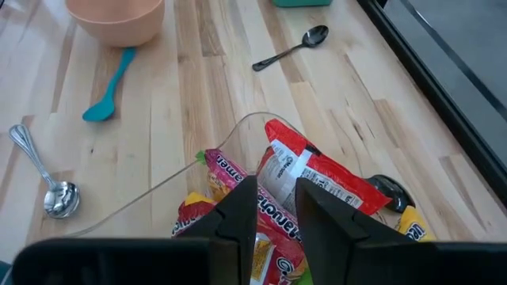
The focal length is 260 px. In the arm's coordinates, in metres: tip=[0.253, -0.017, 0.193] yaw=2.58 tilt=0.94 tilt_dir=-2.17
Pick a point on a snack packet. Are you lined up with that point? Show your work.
Snack packet: at (279, 256)
Where the gripper would land, going straight down: (259, 241)
Offset right in the image: about 0.015 m
Offset up in the image: about -0.008 m
Image right, in the arm's axes = (cos(yaw), sin(yaw)) = (cos(2.58), sin(2.58)) = (-0.846, 0.533)
Image up, in the arm's axes = (-sin(yaw), cos(yaw)) = (-0.533, -0.846)
Move = offset right * image right + offset up * image up = 0.015 * (-0.846, 0.533) + (-0.008) * (-0.533, -0.846) = (-0.008, 0.015) m
Target = tip + move = (0.253, -0.017) + (-0.008, 0.015) = (0.245, -0.002) m
Distance to move = sqrt((-0.008)^2 + 0.015^2) = 0.017 m
Lined up (within 0.02 m)? 0.017 < 0.02, so yes
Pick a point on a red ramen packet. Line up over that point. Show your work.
Red ramen packet: at (293, 161)
Where the gripper would land, going straight down: (259, 241)
Offset right in the image: about 0.028 m
Offset up in the image: about 0.064 m
Image right, in the arm's axes = (cos(yaw), sin(yaw)) = (cos(2.58), sin(2.58)) = (-0.846, 0.533)
Image up, in the arm's axes = (-sin(yaw), cos(yaw)) = (-0.533, -0.846)
Move = offset right * image right + offset up * image up = 0.028 * (-0.846, 0.533) + 0.064 * (-0.533, -0.846) = (-0.058, -0.039) m
Target = tip + move = (0.253, -0.017) + (-0.058, -0.039) = (0.195, -0.056) m
Distance to move = sqrt((-0.058)^2 + (-0.039)^2) = 0.070 m
Lined up before moving (within 0.02 m)? 0.070 >= 0.02, so no
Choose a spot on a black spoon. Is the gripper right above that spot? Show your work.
Black spoon: at (314, 36)
Where the gripper would land, going straight down: (259, 241)
Offset right in the image: about 0.109 m
Offset up in the image: about 0.381 m
Image right, in the arm's axes = (cos(yaw), sin(yaw)) = (cos(2.58), sin(2.58)) = (-0.846, 0.533)
Image up, in the arm's axes = (-sin(yaw), cos(yaw)) = (-0.533, -0.846)
Move = offset right * image right + offset up * image up = 0.109 * (-0.846, 0.533) + 0.381 * (-0.533, -0.846) = (-0.295, -0.264) m
Target = tip + move = (0.253, -0.017) + (-0.295, -0.264) = (-0.042, -0.281) m
Distance to move = sqrt((-0.295)^2 + (-0.264)^2) = 0.396 m
Lined up (within 0.02 m)? 0.396 >= 0.02, so no
